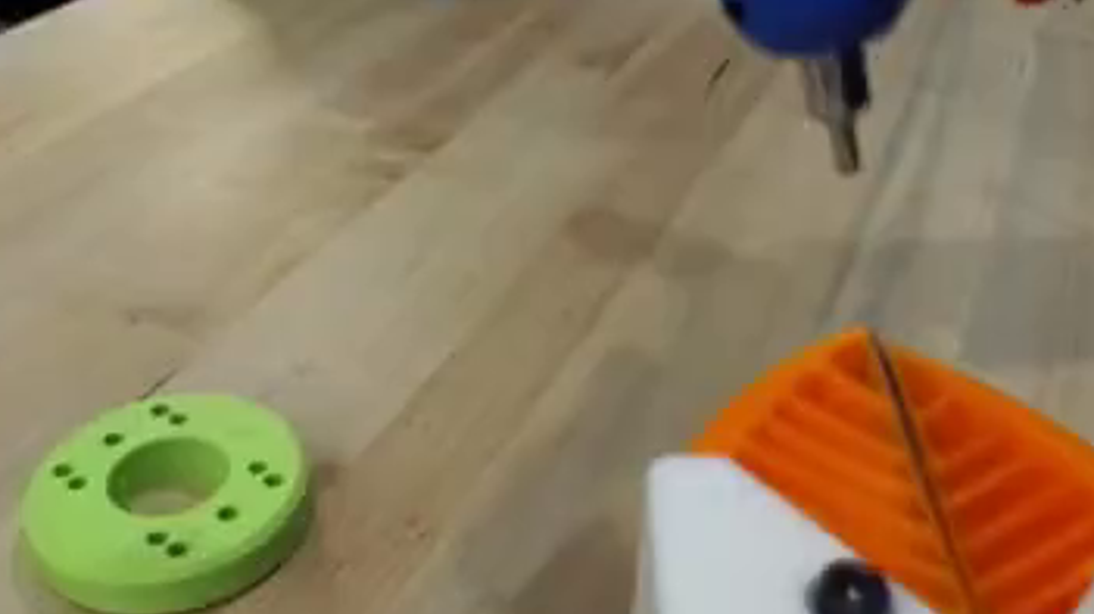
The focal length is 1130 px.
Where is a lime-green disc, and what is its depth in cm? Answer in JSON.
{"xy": [163, 497], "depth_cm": 38.6}
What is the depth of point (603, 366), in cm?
46.0
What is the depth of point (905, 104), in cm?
67.7
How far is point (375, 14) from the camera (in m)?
0.758
